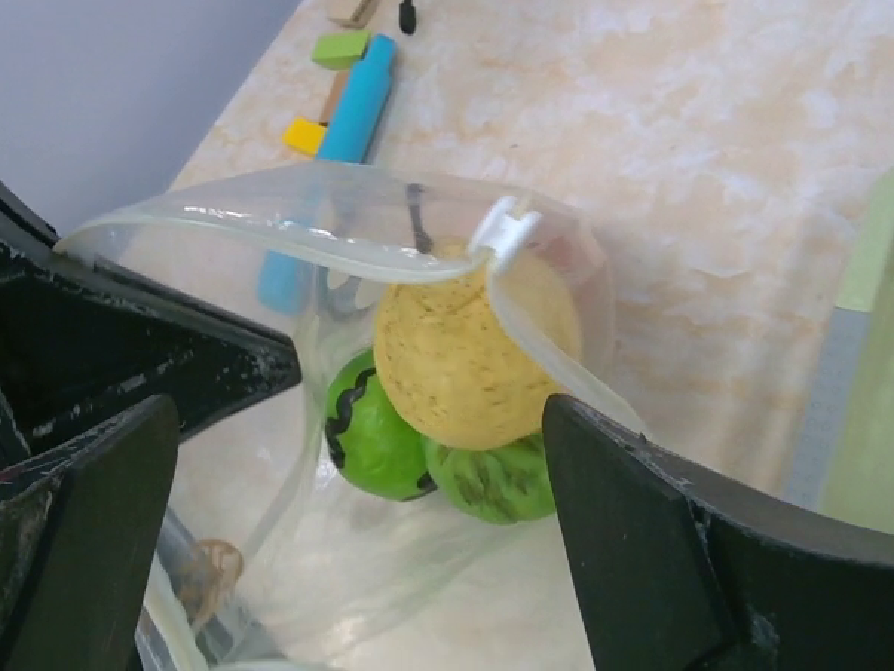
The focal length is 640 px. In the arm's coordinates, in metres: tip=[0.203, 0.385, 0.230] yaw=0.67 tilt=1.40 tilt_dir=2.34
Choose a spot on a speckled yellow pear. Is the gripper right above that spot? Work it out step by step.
Speckled yellow pear: pixel (471, 389)
Where the gripper would land: (535, 519)
Gap right in the image ≈ 0.005 m (as if seen from straight overhead; perspective puts the point's pixel left of the landing spot)
Gap up in the image ≈ 0.026 m
Image right, in the arm's axes = (cos(yaw), sin(yaw)) = (cos(0.67), sin(0.67)) = (0.784, 0.621)
Image up, in the arm's axes = (-sin(yaw), cos(yaw)) = (-0.621, 0.784)
Move = gap right × image right + gap up × image up = 0.005 × (0.784, 0.621) + 0.026 × (-0.621, 0.784) = (-0.012, 0.023) m
Goal = tip + move = (0.203, 0.385) + (-0.012, 0.023) = (0.191, 0.408) m
Length of the move = √((-0.012)² + 0.023²) = 0.026 m
Lined up (within 0.02 m)? 0.026 ≥ 0.02, so no
